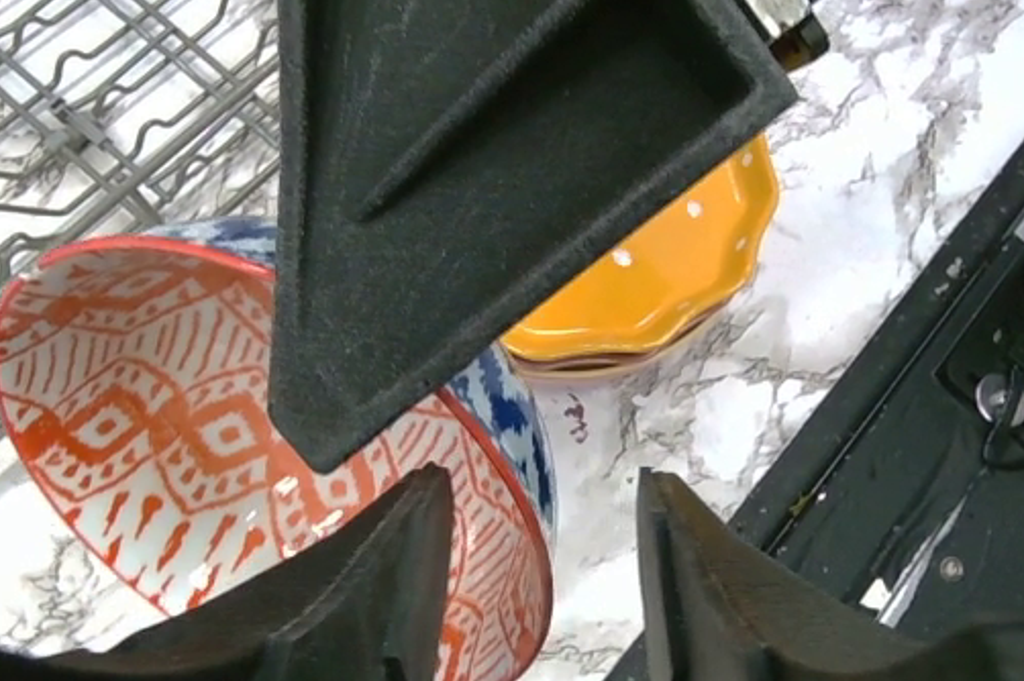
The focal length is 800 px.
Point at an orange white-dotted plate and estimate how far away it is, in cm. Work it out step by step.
Location: (692, 255)
Edge pixels: (559, 362), (779, 189)
Span in the image = sqrt((779 - 559)^2 + (362 - 189)^2) = 280 px
Real span ≈ 13.2 cm
Distance = focal length * real span / span in the image = 800 * 13.2 / 280 = 37.7 cm
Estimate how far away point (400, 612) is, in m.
0.113
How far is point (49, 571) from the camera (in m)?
0.349
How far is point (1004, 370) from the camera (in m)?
0.440
